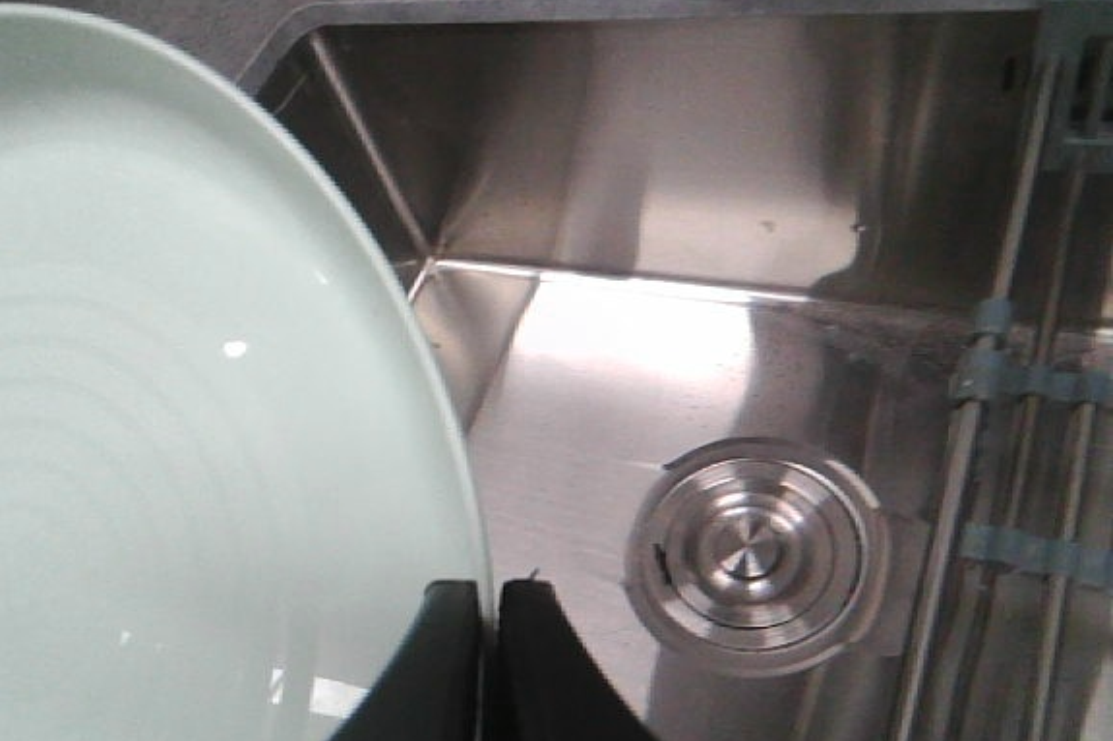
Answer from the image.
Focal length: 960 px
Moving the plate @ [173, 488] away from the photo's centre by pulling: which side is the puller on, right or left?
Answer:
left
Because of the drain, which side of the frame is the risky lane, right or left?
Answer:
right
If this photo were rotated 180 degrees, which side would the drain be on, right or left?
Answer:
left
